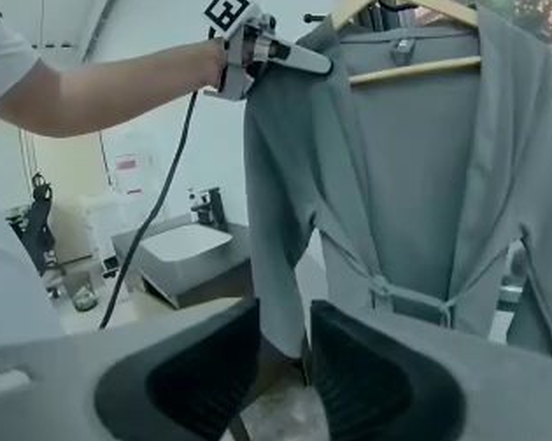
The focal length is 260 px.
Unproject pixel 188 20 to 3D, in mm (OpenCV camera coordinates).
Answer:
(-458, -982, 1047)

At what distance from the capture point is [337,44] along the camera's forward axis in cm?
29.8

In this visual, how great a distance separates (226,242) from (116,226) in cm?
172.7

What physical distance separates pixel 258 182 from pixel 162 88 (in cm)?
20.0

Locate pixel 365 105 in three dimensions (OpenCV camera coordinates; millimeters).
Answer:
(124, -155, 327)

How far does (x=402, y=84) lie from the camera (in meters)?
0.30

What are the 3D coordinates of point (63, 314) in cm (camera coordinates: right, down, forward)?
(-167.7, 81.8, 181.6)

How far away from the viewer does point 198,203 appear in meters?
1.27

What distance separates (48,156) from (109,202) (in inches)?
67.56

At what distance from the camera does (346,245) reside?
374mm

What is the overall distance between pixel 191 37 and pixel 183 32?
0.10 m

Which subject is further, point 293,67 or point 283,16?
point 283,16

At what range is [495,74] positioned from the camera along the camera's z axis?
0.23 meters

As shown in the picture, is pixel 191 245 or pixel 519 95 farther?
pixel 191 245

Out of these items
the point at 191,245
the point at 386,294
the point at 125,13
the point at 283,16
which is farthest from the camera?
the point at 125,13

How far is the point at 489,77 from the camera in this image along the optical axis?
238 mm

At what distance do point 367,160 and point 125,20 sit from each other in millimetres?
2453

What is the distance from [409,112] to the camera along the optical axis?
313mm

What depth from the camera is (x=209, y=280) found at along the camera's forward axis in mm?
774

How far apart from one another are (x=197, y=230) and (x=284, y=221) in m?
0.83

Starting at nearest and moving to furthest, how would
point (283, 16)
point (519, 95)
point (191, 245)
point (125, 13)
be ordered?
point (519, 95) < point (283, 16) < point (191, 245) < point (125, 13)

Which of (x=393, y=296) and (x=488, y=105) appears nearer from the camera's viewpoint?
(x=488, y=105)

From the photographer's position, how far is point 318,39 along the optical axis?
0.30 m
